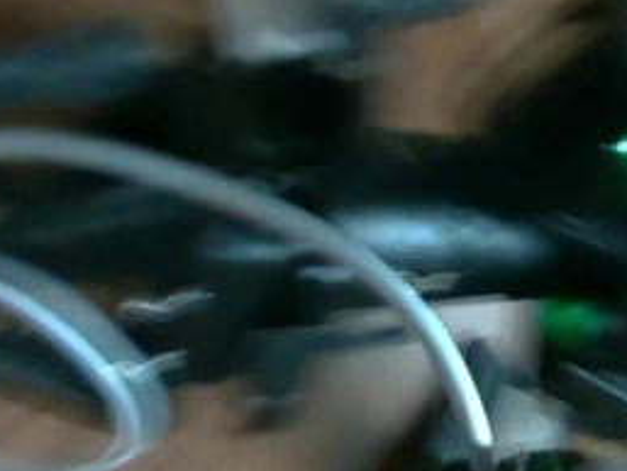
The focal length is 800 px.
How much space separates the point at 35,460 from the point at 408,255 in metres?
0.272

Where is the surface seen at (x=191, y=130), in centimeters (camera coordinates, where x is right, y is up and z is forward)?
(-2.7, 2.5, 19.7)

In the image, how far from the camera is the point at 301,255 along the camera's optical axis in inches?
6.95

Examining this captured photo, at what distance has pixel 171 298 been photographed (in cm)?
17.5

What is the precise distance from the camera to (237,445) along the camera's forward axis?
0.496m

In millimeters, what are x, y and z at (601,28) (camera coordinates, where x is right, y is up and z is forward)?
(73, 53, 192)

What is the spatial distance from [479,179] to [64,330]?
11.7 cm

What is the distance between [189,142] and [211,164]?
0.040ft

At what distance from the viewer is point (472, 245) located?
0.751ft

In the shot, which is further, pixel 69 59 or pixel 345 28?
pixel 69 59

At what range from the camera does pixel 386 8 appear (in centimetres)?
16.7

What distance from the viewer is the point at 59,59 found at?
0.210m

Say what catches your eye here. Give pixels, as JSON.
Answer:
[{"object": "white cable", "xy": [67, 150]}]

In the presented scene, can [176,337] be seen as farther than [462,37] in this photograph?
No

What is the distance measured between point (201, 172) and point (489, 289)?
0.099 metres

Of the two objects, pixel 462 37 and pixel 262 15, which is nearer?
pixel 262 15

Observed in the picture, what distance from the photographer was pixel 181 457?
0.470 m

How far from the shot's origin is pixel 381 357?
0.603 metres
